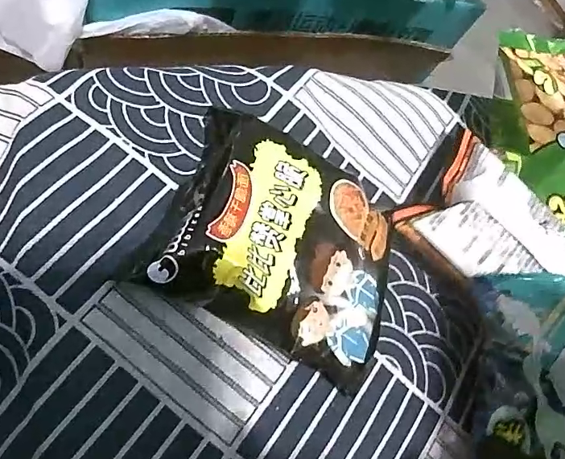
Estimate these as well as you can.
What's the distance from my viewpoint to the spot at pixel column 108, row 63? Answer in mm. Return JSON.
=> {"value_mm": 339}
If you stretched a string from the spot at pixel column 89, row 435 straight to the spot at pixel column 108, row 63, how long would it be? Answer in mm. Return JSON.
=> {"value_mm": 283}
What distance separates the spot at pixel column 88, row 96 from the camera? Answer in mm. Return JSON.
=> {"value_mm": 200}
Depth reading at the spot at pixel column 377, row 88? Answer in mm. Return JSON.
=> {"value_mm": 253}
